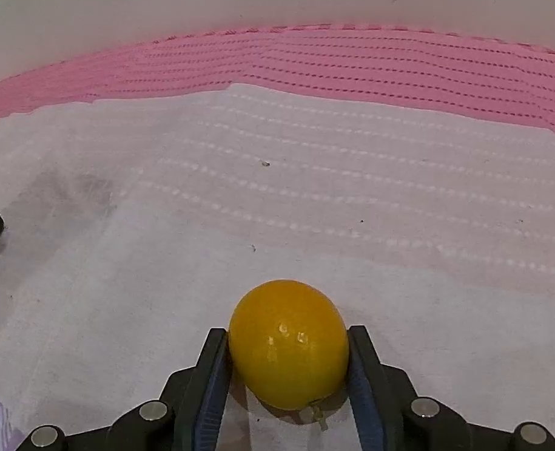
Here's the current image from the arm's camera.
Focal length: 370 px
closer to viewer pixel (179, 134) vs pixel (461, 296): Pixel (461, 296)
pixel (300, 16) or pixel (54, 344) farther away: Pixel (300, 16)
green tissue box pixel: No green tissue box visible
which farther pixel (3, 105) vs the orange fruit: Pixel (3, 105)
